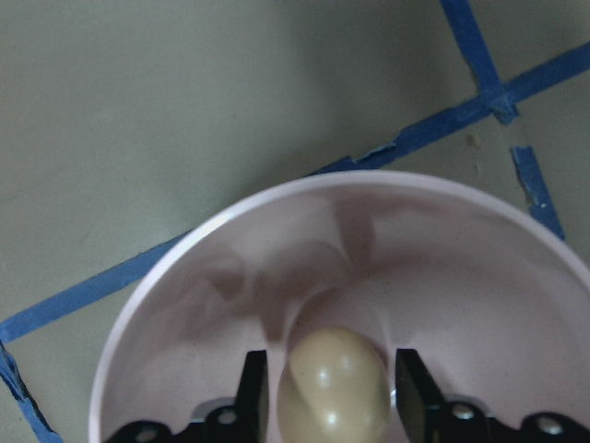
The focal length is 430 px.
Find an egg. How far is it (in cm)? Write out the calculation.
Location: (333, 397)
Edge pixels: (279, 384), (387, 384)
Size in the image = 387 − 279 = 108 px
Real size ≈ 4.0 cm
Depth = focal length × real size ÷ size in the image = 430 × 4.0 ÷ 108 = 15.9 cm
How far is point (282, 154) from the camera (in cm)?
17.3
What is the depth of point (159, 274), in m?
0.11
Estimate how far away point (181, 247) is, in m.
0.12
